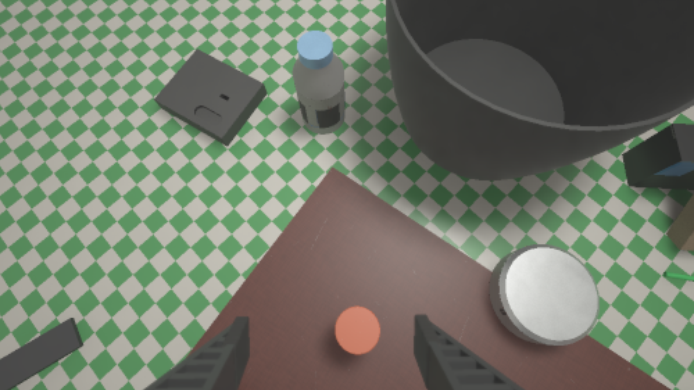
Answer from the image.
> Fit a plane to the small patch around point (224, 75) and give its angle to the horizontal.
About 0 degrees.
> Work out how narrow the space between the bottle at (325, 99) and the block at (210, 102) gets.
About 1.9 in.
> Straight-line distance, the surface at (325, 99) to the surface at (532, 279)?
About 9.6 in.
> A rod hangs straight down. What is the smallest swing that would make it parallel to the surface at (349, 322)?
About 90 degrees.
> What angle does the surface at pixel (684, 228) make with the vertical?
About 0 degrees.
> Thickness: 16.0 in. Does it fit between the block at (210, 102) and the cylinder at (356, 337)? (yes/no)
No.
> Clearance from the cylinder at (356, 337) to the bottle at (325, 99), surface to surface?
About 7.3 in.
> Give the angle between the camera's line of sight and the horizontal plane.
About 73 degrees.
